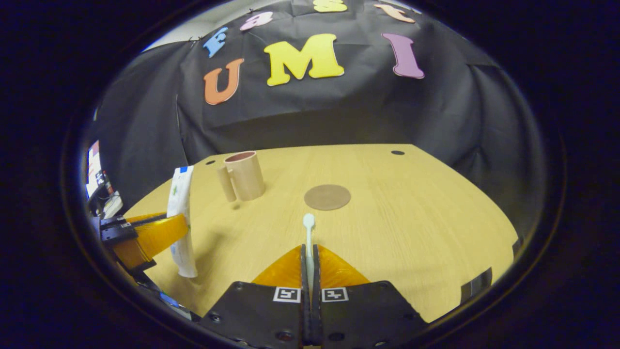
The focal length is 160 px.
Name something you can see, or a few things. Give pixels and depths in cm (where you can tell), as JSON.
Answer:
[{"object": "coaster", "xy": [327, 197], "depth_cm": 31.8}, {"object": "toothbrush", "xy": [308, 228]}]

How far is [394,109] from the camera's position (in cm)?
53.1

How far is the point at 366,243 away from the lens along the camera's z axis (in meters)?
0.192

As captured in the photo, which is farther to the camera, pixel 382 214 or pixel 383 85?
pixel 383 85

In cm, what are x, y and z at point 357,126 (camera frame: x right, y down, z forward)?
(19.8, -25.8, 62.1)

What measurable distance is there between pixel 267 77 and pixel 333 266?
817 millimetres

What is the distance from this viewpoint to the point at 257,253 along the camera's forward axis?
0.626ft

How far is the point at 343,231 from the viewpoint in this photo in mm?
221

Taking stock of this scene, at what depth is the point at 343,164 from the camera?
49.0 cm

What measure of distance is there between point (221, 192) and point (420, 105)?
0.834m

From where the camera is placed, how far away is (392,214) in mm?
240

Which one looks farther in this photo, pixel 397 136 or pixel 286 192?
pixel 397 136

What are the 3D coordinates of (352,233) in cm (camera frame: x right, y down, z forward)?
(6.2, 9.4, 21.5)

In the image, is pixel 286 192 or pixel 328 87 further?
pixel 328 87

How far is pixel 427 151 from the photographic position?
586mm

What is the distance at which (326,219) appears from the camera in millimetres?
253

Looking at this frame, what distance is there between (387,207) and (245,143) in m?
0.771

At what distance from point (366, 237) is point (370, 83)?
0.624 meters
